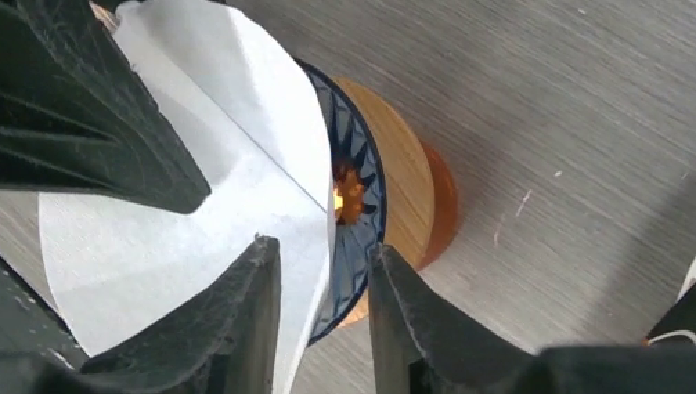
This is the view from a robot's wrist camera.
What's the camera's distance to point (x=516, y=75), in m? Roughly is fine. Leave out the unit. -> 0.34
How far away from the viewer does point (x=526, y=97) sit, in m? Roughly is fine. Leave out the unit. -> 0.34
What distance is point (x=426, y=38) from the camera at, in m? Roughly is fine. Leave out the unit. -> 0.36
What's the range from the camera to point (x=314, y=58), in m? Roughly is fine. Leave out the unit. -> 0.38
From where this photo was taken, how far away is point (x=496, y=308), in m? Roughly is fine. Leave out the unit. -> 0.35
From this vantage point, how far off is point (x=317, y=60), in m? Roughly is fine. Leave out the unit. -> 0.38
Please verify whether the lens is less than 0.49 m from point (x=472, y=268). -> Yes
Kindly provide the distance between point (x=426, y=38) and point (x=526, y=97). Answer in m. Roughly is fine. Leave out the unit. -> 0.07
